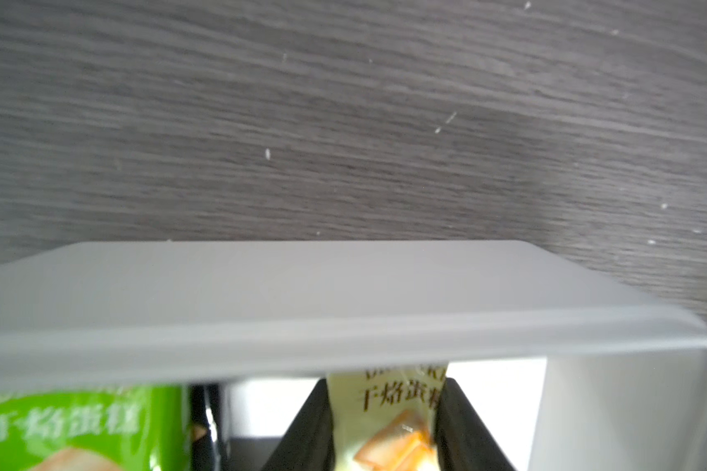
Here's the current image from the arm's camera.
How should the gripper move sideways to line up with the green packet near column 97, row 441: to the left or to the right? Format: JSON

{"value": "left"}

In the frame, is the pale yellow packet near column 383, row 401 to the right or to the left of the green packet near column 97, row 441? Format: JSON

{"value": "right"}

